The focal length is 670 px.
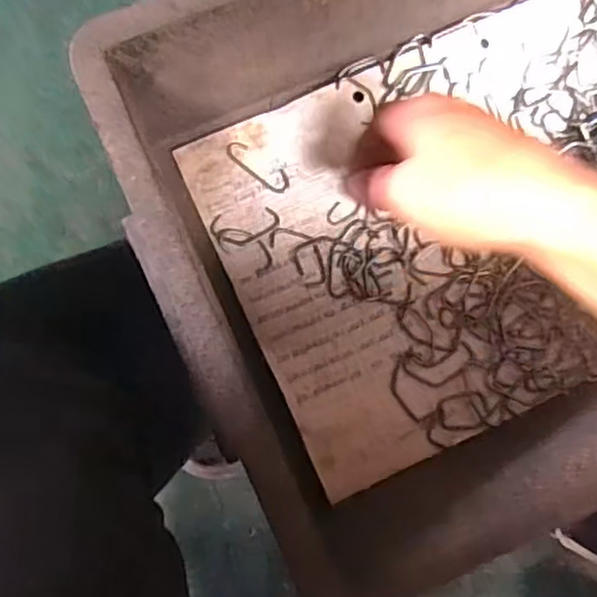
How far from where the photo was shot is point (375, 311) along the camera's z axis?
36.9cm

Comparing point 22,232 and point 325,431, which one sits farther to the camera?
point 22,232

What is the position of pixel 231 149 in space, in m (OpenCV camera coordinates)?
(-0.037, -0.081, 0.363)

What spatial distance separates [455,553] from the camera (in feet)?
0.820

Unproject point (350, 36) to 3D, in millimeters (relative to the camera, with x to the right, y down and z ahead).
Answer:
(26, -130, 334)

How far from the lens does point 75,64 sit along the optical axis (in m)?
0.250

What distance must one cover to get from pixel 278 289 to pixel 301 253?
24 millimetres

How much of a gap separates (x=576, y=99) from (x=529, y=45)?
41 millimetres

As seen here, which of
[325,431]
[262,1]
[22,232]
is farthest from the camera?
[22,232]

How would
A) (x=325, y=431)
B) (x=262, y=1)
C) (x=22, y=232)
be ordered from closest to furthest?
(x=262, y=1)
(x=325, y=431)
(x=22, y=232)

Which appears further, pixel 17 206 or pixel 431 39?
pixel 17 206

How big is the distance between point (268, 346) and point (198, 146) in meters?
0.115

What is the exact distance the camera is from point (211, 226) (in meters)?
0.362

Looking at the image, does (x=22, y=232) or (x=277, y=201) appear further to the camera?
(x=22, y=232)

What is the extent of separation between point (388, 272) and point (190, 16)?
0.174 metres

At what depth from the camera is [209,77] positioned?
0.310 m

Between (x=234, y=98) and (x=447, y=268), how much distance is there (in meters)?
0.148

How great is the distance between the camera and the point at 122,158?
0.251 metres

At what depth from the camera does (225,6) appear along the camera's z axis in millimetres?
263

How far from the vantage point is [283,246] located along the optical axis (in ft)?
1.206

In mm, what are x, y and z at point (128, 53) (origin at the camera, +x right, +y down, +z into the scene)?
(-67, -97, 264)

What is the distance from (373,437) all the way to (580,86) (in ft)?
0.762

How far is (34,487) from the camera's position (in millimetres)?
220
